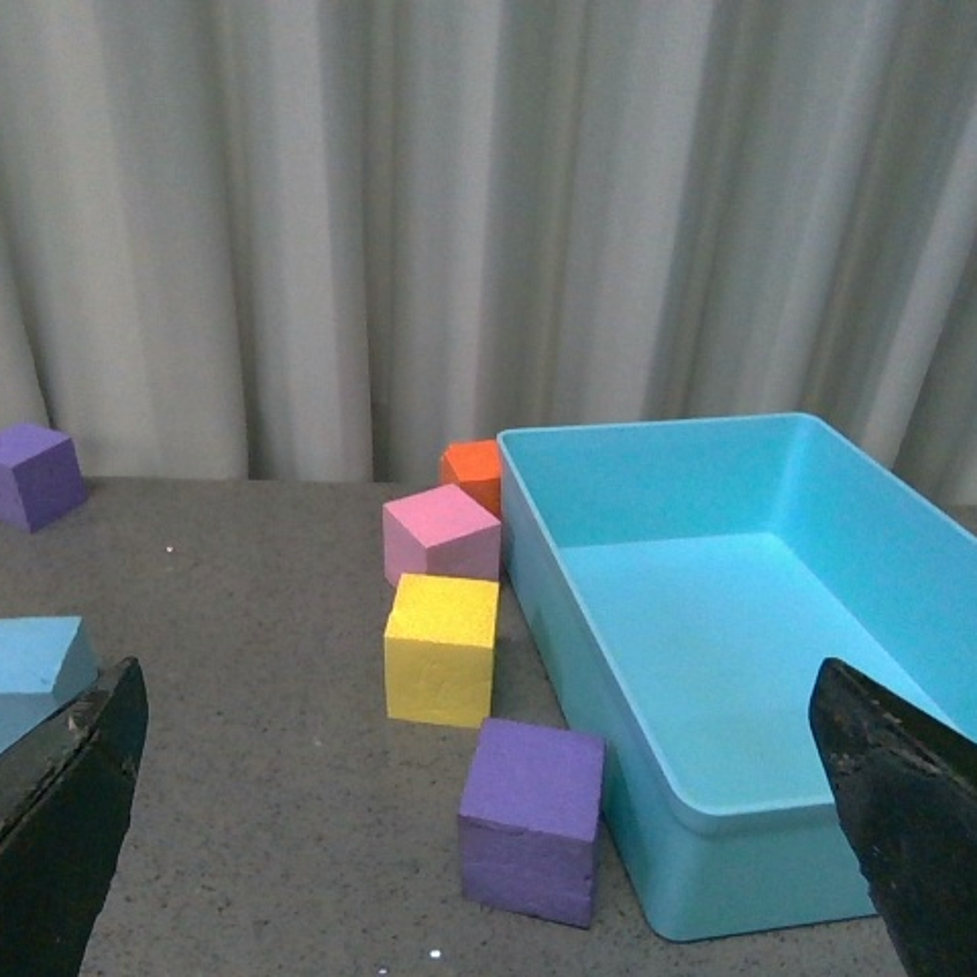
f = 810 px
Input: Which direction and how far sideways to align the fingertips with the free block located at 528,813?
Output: right: 47 millimetres
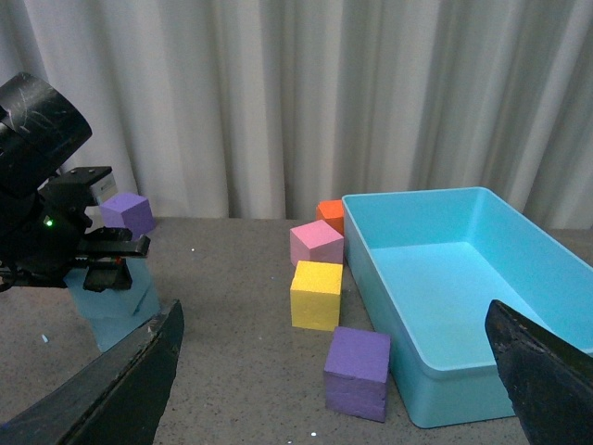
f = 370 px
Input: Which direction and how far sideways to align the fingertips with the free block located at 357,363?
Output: right: 48 millimetres
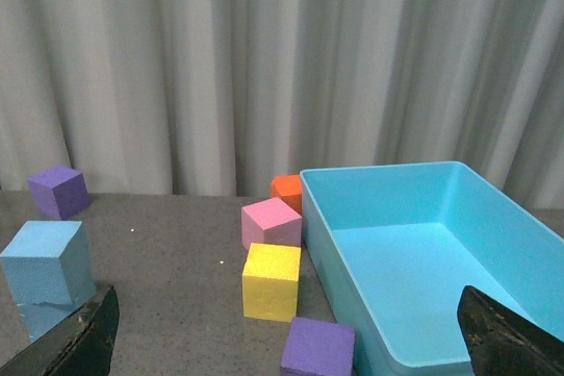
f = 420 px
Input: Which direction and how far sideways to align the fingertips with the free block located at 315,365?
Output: right: 49 millimetres
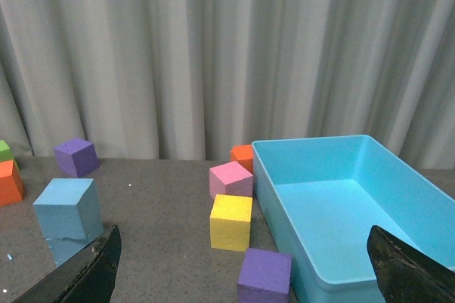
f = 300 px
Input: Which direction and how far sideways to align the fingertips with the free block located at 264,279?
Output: right: 50 millimetres
